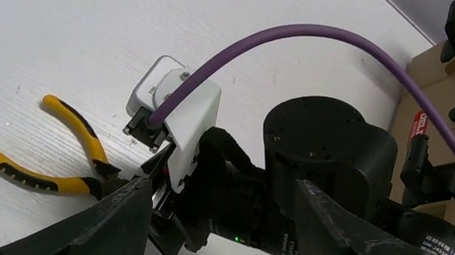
Q: Pushing it away from the image centre, which direction does the black latch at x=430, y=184 go: right or left?
A: right
Q: Which side of the gripper, left or right, faces away from the black latch in the camera image?
A: left
